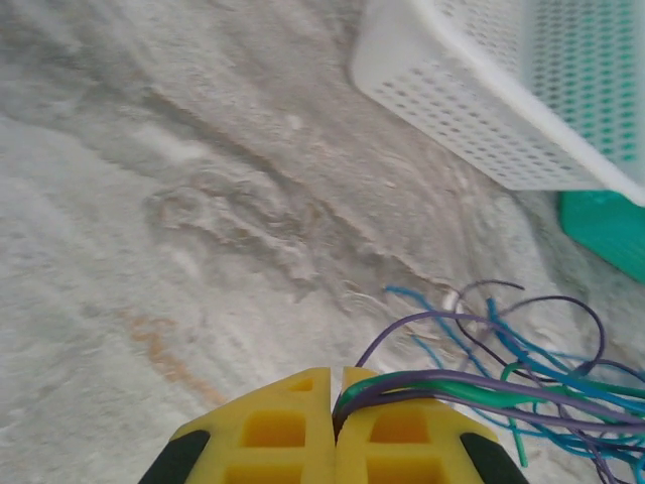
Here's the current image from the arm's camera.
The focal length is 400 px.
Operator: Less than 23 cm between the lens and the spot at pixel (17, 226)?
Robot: Yes.
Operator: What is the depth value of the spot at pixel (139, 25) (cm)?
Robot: 21.7 cm.
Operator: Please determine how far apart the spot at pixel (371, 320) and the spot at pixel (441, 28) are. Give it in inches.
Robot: 6.8 in.
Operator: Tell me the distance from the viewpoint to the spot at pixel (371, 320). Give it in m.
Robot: 0.262 m.
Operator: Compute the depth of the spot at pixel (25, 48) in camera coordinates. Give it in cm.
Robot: 18.6 cm.
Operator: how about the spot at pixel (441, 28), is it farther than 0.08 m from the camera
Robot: Yes.
